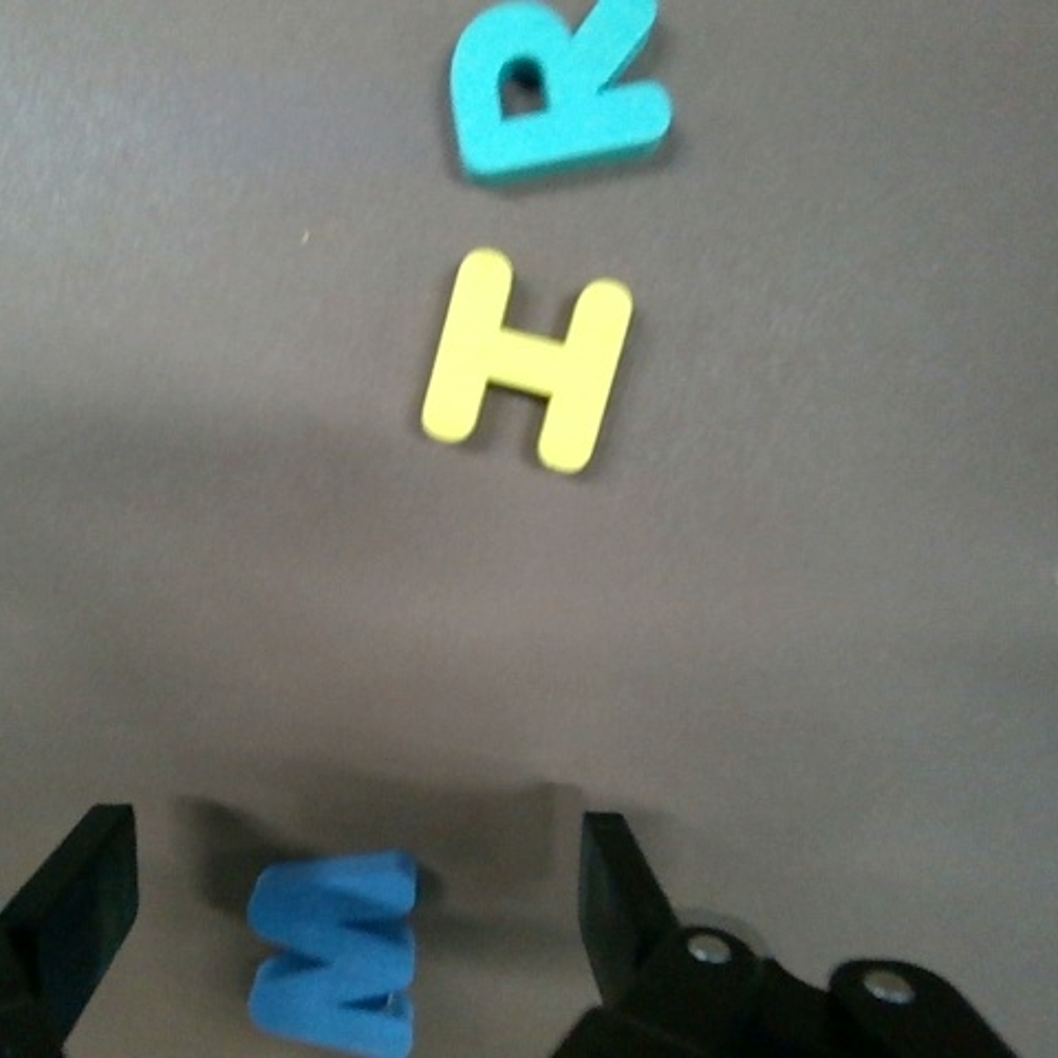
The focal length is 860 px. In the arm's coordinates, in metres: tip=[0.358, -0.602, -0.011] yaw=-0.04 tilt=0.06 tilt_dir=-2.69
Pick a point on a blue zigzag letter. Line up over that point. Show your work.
Blue zigzag letter: pixel (333, 990)
Spot straight below the gripper: (358, 861)
Offset right in the picture ≈ -0.004 m
Offset up in the picture ≈ -0.018 m
Picture right, in the arm's axes = (cos(yaw), sin(yaw)) = (cos(-0.04), sin(-0.04)) = (0.999, -0.040)
Picture up, in the arm's axes = (-sin(yaw), cos(yaw)) = (0.040, 0.999)
Move = offset right × picture right + offset up × picture up = -0.004 × (0.999, -0.040) + (-0.018) × (0.040, 0.999) = (-0.005, -0.018) m
New position = tip + move = (0.358, -0.602) + (-0.005, -0.018) = (0.353, -0.620) m
Distance to move = √((-0.005)² + (-0.018)²) = 0.019 m
Lined up already (within 0.02 m)? 0.019 < 0.02, so yes
